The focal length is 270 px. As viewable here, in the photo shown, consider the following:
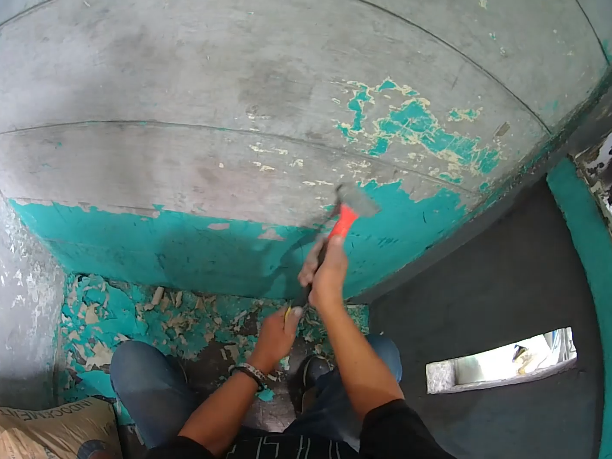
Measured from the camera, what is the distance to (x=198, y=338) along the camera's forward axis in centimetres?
77.1

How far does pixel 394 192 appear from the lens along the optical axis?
42.9cm

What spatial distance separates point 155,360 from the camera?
1.087 feet

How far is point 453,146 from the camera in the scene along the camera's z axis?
33.2 cm

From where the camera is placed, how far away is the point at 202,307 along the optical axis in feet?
2.713

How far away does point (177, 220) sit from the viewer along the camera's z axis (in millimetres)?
468

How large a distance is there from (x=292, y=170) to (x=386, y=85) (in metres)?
0.180

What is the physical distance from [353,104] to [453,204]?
312mm

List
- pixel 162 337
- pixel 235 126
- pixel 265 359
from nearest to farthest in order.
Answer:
pixel 235 126 < pixel 265 359 < pixel 162 337

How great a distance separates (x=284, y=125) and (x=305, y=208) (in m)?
0.179

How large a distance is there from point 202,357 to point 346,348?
1.871 feet

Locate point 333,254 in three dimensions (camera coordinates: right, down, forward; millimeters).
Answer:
(44, 41, 427)

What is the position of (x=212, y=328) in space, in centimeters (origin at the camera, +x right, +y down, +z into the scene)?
(-31.3, 32.6, 80.2)

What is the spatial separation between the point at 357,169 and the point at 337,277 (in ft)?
0.574

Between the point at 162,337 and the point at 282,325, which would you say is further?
the point at 162,337

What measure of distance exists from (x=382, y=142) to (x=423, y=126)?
0.204 feet

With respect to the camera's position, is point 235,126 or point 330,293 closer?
point 235,126

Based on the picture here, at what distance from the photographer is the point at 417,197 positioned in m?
0.439

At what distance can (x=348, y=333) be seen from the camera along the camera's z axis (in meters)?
0.407

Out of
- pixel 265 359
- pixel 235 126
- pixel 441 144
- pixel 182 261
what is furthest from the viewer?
pixel 182 261

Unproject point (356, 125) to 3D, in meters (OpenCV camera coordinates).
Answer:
(0.062, -0.130, 0.308)

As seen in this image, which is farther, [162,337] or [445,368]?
[162,337]

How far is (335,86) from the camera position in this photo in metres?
0.261
